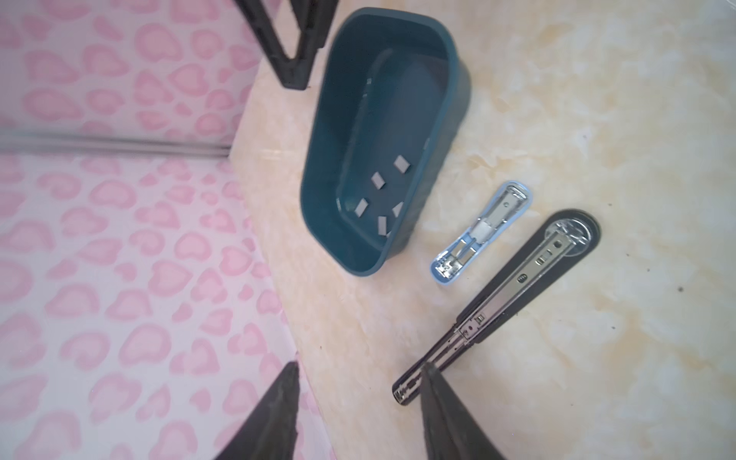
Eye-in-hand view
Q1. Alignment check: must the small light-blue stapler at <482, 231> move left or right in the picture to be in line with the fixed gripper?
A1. Left.

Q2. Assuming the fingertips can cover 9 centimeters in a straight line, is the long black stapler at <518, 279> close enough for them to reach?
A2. No.

